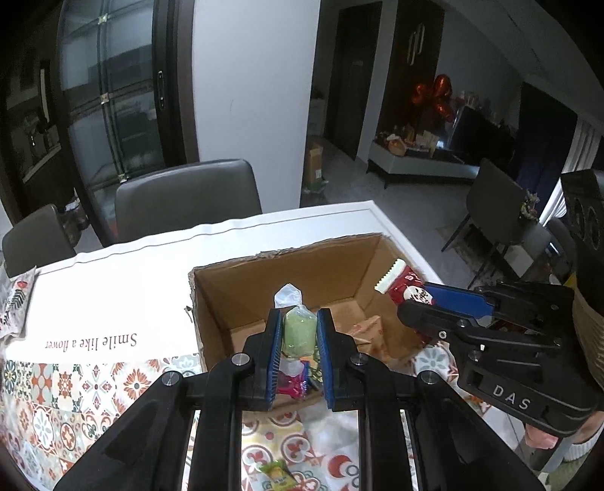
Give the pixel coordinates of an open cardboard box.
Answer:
[287, 272]

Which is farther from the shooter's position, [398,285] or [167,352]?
[167,352]

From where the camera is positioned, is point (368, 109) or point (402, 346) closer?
point (402, 346)

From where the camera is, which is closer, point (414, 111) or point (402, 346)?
point (402, 346)

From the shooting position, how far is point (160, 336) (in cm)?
30.9

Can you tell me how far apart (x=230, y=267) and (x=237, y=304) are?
0.071m

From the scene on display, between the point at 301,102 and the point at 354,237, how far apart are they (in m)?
1.094

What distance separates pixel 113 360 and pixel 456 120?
11.566ft

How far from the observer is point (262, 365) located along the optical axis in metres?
0.078

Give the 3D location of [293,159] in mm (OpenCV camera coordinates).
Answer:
(-32, -569, 1272)

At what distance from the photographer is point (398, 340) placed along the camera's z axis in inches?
10.86

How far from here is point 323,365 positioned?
85mm

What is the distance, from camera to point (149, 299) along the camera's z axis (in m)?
0.351

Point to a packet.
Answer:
[15, 302]

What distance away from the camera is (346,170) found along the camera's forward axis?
94.65 inches

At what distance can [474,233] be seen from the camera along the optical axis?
5.342ft

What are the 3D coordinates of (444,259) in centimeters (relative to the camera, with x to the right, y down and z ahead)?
(112.3, 1.8, 155.3)

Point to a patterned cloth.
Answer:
(76, 385)

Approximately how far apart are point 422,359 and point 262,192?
126.5 cm

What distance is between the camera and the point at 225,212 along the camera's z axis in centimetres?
53.5
